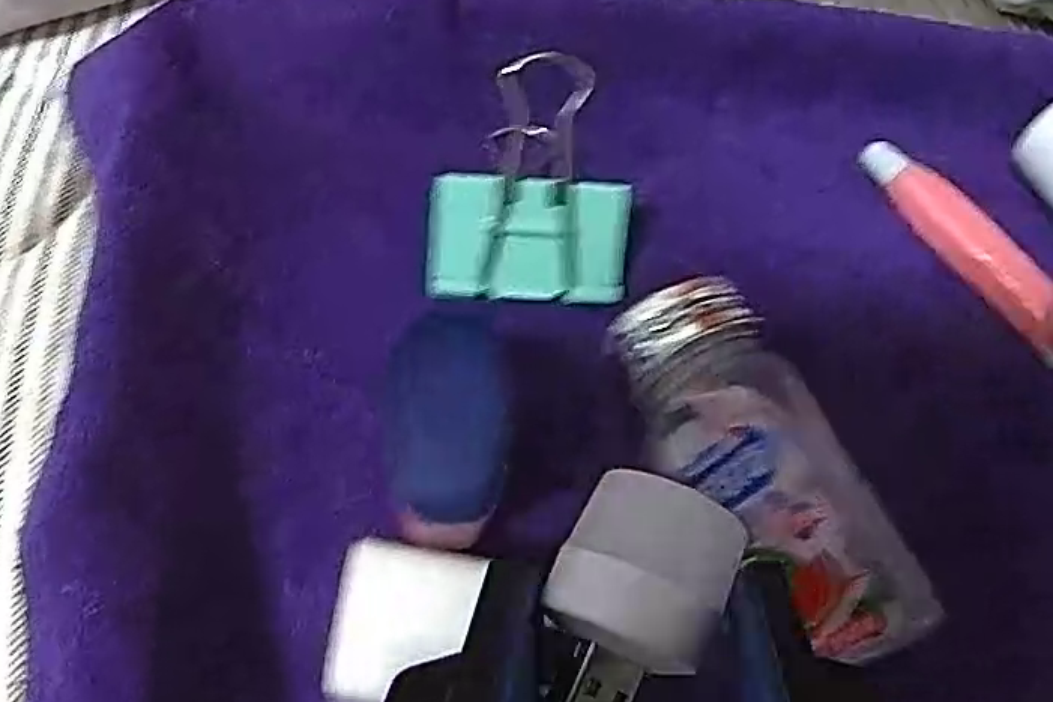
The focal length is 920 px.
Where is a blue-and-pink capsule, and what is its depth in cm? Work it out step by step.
Location: (446, 417)
Edges: (386, 421), (511, 421)
Apparent size = 511 - 386 = 125 px
True size ≈ 2.0 cm
Depth = focal length * true size / apparent size = 920 * 2.0 / 125 = 14.7 cm
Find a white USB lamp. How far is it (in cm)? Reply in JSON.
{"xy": [649, 567], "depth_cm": 11.1}
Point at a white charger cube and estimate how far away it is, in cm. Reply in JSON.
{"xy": [401, 620], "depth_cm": 13.6}
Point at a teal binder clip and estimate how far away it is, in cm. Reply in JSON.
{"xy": [532, 239], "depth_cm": 19.7}
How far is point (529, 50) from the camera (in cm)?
21.8
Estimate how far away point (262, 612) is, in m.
0.153
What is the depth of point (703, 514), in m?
0.118
